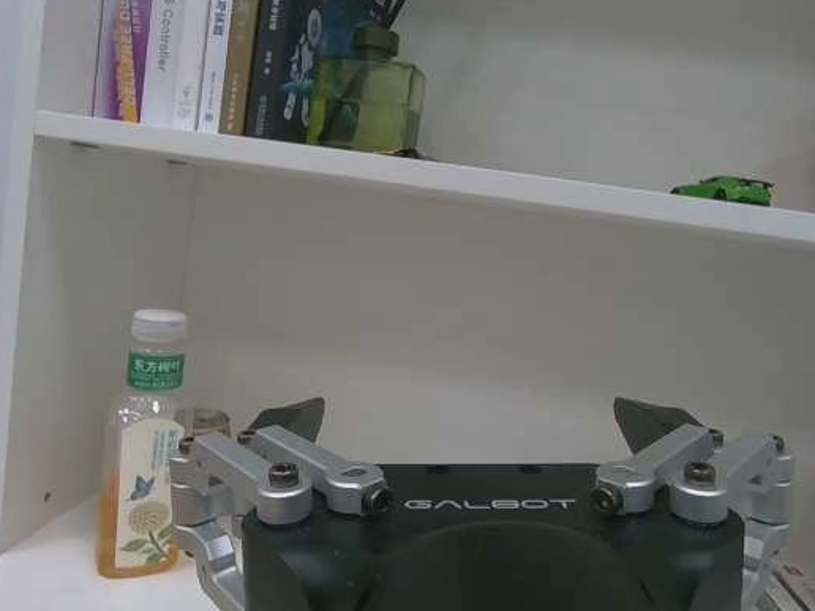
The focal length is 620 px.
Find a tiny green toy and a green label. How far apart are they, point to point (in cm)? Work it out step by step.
Tiny green toy: at (746, 187), depth: about 44.0 cm
Green label: at (149, 373), depth: about 47.0 cm
Difference across the image: about 46.0 cm
Depth difference = 47.0 - 44.0 = 3.0 cm
Distance = sqrt(difference across the image^2 + depth difference^2) = sqrt(46.0^2 + 3.0^2) = 46.1 cm
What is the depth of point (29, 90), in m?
0.45
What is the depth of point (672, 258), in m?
0.63
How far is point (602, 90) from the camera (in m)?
0.63
